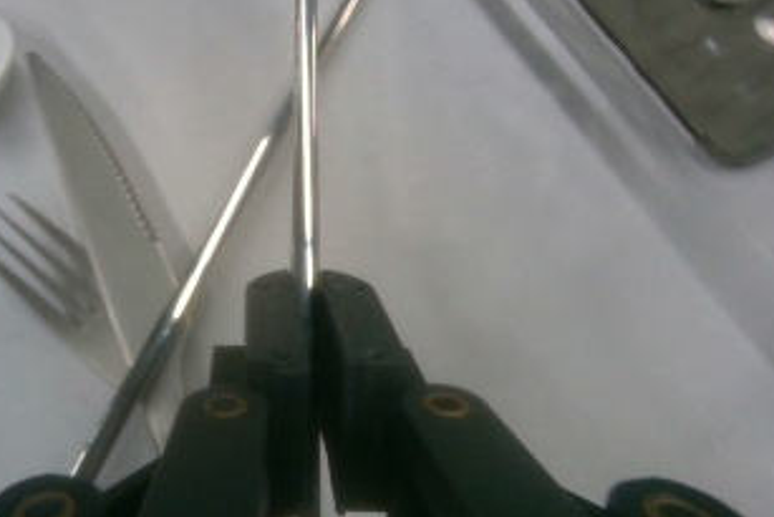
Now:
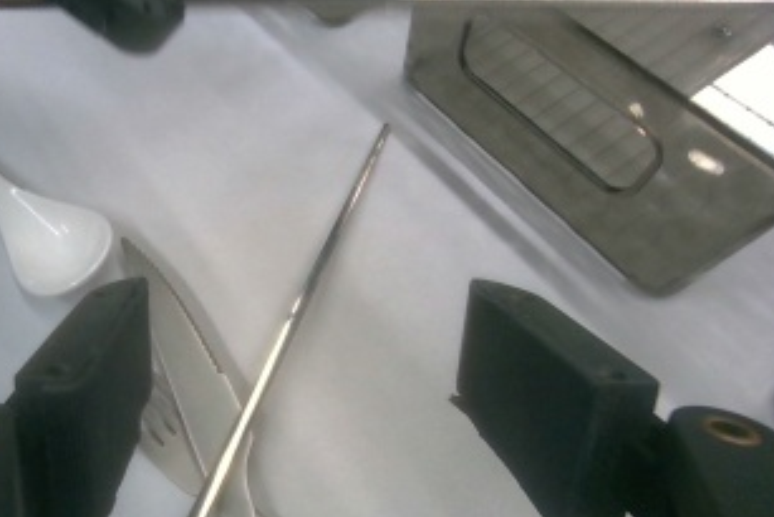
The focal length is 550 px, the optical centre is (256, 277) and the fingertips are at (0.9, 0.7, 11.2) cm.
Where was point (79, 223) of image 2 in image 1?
out of view
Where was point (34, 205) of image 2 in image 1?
out of view
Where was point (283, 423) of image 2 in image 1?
[231, 303]
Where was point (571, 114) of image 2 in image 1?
out of view
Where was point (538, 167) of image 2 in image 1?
out of view
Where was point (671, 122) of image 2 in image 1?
out of view
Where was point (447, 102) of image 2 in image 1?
out of view
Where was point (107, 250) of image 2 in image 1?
[5, 66]
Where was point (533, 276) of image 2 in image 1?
[573, 132]
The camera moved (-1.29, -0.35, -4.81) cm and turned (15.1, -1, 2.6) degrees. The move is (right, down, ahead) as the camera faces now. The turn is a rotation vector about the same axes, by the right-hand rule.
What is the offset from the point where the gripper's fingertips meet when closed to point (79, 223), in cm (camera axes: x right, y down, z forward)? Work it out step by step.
In image 1: out of view, so can't triangulate
Estimated depth ≈ 23.5 cm
Right of the camera = (x - centre x) × depth / focal length = (79 - 256) × 23.5 / 550 = -7.6 cm
Down from the camera = (y - centre y) × depth / focal length = (223 - 277) × 23.5 / 550 = -2.3 cm
Offset = (right, down, depth) - fingertips = (-7.6, -2.3, 23.5) - (0.9, 0.7, 11.2) = (-8.5, -3.0, 12.3) cm
Between the fingers? no
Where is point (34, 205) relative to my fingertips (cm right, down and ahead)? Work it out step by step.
In image 1: out of view, so can't triangulate
Estimated depth ≈ 24.1 cm
Right of the camera = (x - centre x) × depth / focal length = (34 - 256) × 24.1 / 550 = -9.7 cm
Down from the camera = (y - centre y) × depth / focal length = (205 - 277) × 24.1 / 550 = -3.2 cm
Offset = (right, down, depth) - fingertips = (-9.7, -3.2, 24.1) - (0.9, 0.7, 11.2) = (-10.6, -3.9, 12.9) cm
Between the fingers? no
